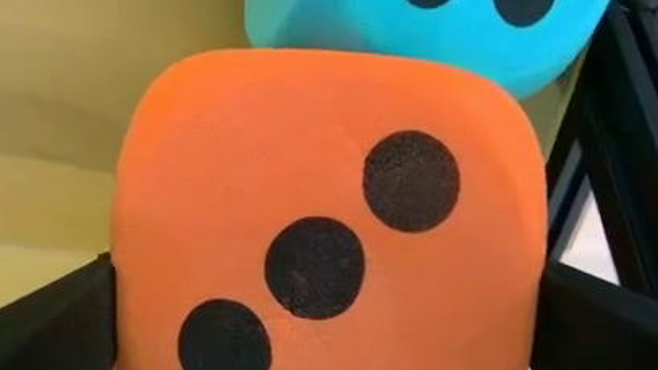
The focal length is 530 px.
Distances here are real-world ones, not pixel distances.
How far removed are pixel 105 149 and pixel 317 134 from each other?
12.0 cm

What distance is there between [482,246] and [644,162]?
0.230 feet

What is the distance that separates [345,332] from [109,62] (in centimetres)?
13.0

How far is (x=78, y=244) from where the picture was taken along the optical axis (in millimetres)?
189

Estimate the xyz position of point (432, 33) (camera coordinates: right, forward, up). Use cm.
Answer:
(2.3, 11.9, 3.4)

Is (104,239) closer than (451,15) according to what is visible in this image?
No

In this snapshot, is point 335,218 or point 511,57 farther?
point 511,57

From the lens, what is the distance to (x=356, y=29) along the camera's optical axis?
0.378 feet

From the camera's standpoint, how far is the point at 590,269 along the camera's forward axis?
27.8cm

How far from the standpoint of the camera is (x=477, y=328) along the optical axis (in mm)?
94

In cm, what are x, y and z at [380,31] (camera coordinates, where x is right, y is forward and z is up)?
(1.1, 11.6, 3.3)

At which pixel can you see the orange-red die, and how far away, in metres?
(324, 252), 0.091 metres

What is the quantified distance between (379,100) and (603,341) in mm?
51

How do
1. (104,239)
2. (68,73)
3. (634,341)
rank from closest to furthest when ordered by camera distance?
(634,341) < (68,73) < (104,239)

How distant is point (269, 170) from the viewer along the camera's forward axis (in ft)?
0.29

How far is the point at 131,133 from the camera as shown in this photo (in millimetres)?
91

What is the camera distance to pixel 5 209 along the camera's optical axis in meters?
0.18

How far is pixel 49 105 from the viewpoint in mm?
171
